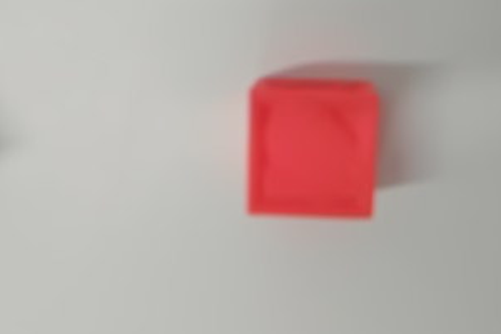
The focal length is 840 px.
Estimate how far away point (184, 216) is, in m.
0.416
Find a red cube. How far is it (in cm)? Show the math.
Location: (313, 154)
Opposite edges: (251, 145), (376, 149)
Size in pixels = √((376 - 251)² + (149 - 145)²) = 125 px
True size ≈ 5.2 cm
Depth = focal length · true size / size in pixels = 840 · 5.2 / 125 = 34.9 cm
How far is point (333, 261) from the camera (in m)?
0.422
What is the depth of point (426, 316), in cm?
42.9
